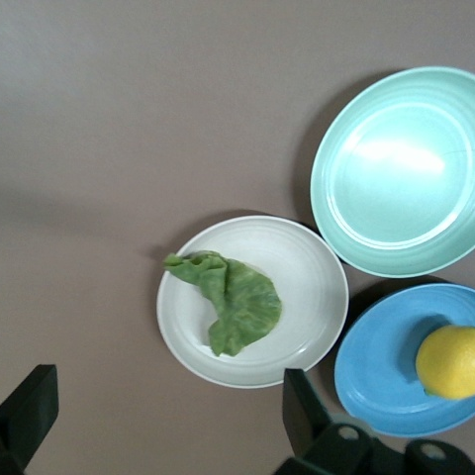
Q: To make space for a caption beside the green lettuce, away from the lemon, should the image be padded on the right or left edge?
A: left
Q: Approaching the lemon to sweep it over to the green lettuce: come at it from the right or left, in camera terms?
A: right
